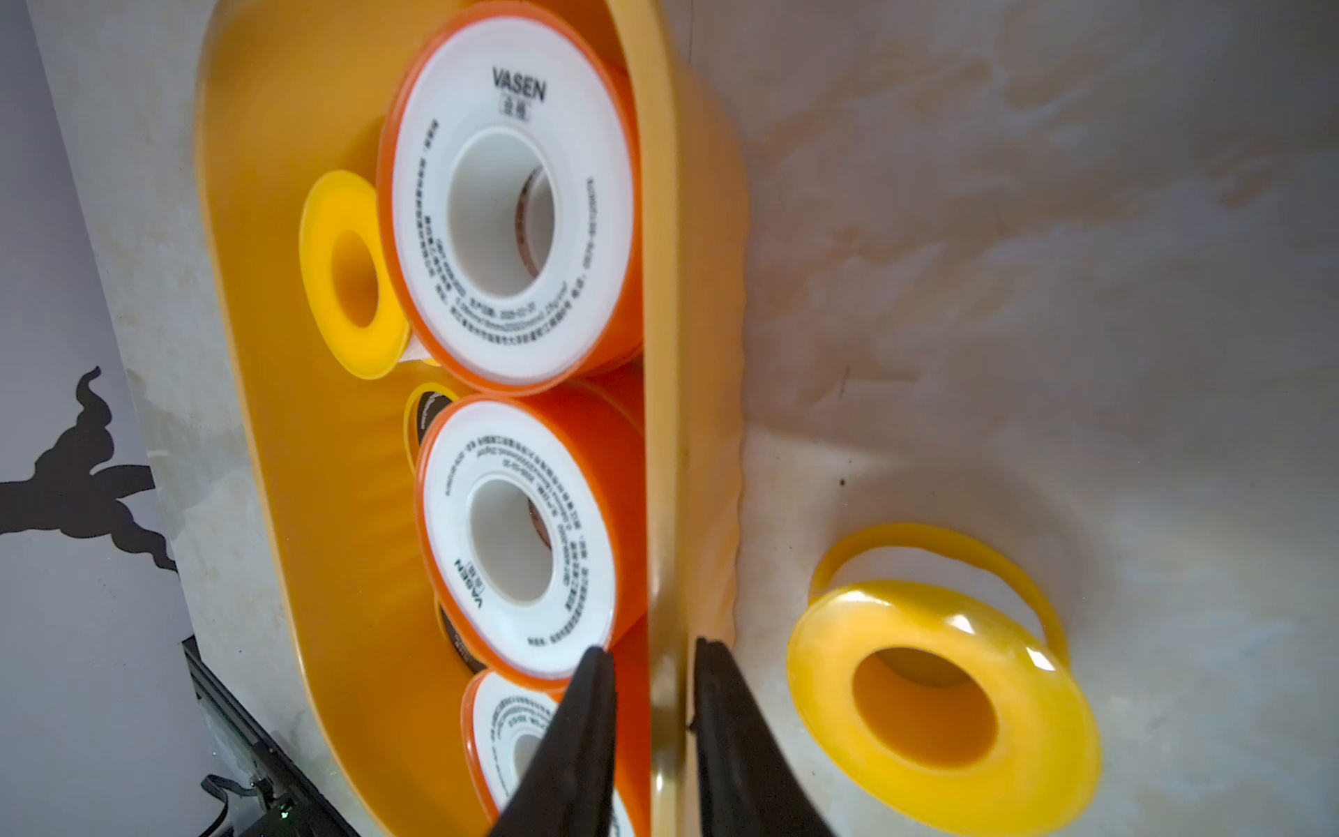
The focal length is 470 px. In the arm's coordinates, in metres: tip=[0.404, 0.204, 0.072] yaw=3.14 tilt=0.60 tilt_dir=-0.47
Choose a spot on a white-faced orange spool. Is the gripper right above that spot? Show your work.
White-faced orange spool: at (509, 134)
Spot straight below the gripper: (751, 556)
Gap right in the picture ≈ -0.042 m
Gap up in the picture ≈ 0.102 m
Picture right, in the arm's axes = (cos(yaw), sin(yaw)) = (cos(3.14), sin(3.14)) = (-1.000, 0.002)
Picture up, in the arm's axes = (-sin(yaw), cos(yaw)) = (-0.002, -1.000)
Move = gap right · picture right + gap up · picture up = -0.042 · (-1.000, 0.002) + 0.102 · (-0.002, -1.000) = (0.042, -0.102) m
Goal = tip + move = (0.404, 0.204) + (0.042, -0.102) = (0.446, 0.102) m
Distance to move = √(0.042² + (-0.102)²) = 0.110 m
Lined up (within 0.02 m)? 0.110 ≥ 0.02, so no
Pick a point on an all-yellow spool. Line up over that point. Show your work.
All-yellow spool: at (978, 754)
Spot straight below the gripper: (751, 556)
Gap right in the picture ≈ 0.058 m
Gap up in the picture ≈ -0.018 m
Picture right, in the arm's axes = (cos(yaw), sin(yaw)) = (cos(3.14), sin(3.14)) = (-1.000, 0.002)
Picture up, in the arm's axes = (-sin(yaw), cos(yaw)) = (-0.002, -1.000)
Move = gap right · picture right + gap up · picture up = 0.058 · (-1.000, 0.002) + (-0.018) · (-0.002, -1.000) = (-0.058, 0.018) m
Goal = tip + move = (0.404, 0.204) + (-0.058, 0.018) = (0.346, 0.222) m
Distance to move = √((-0.058)² + 0.018²) = 0.061 m
Lined up to begin with (within 0.02 m)? 0.061 ≥ 0.02, so no
